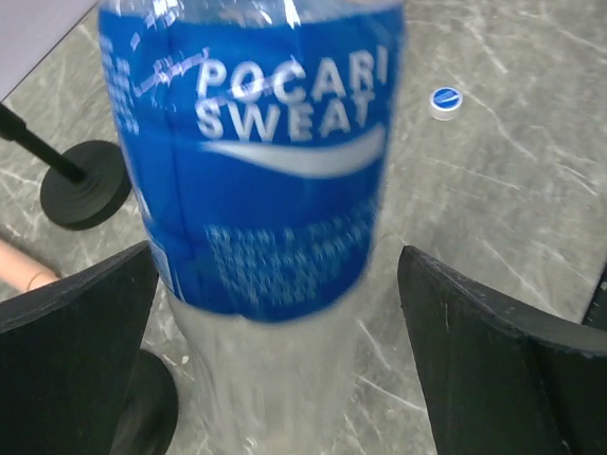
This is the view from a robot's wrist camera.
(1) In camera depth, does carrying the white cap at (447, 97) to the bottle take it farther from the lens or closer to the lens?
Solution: closer
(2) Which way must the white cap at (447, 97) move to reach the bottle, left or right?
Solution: left
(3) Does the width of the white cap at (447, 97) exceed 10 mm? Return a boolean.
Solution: true
